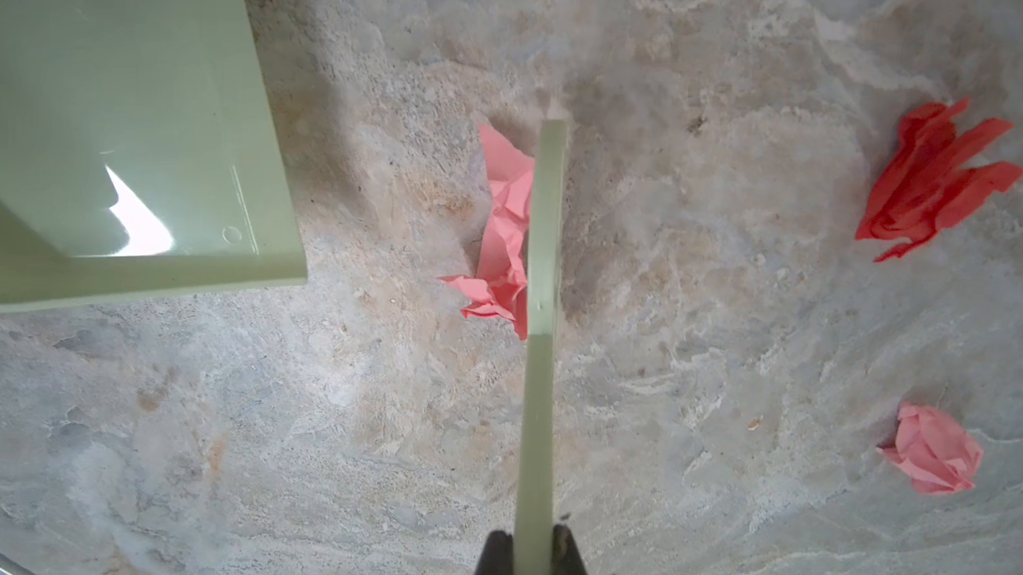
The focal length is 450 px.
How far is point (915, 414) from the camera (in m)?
0.278
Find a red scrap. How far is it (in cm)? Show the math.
Position in the image: (924, 194)
Edges: (898, 129), (961, 220)
Span in the image = √((961 - 898)² + (220 - 129)²) = 111 px
Real span ≈ 5.1 cm
Distance = focal length · real span / span in the image = 450 · 5.1 / 111 = 20.7 cm
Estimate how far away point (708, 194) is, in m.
0.222
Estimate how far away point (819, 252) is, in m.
0.241
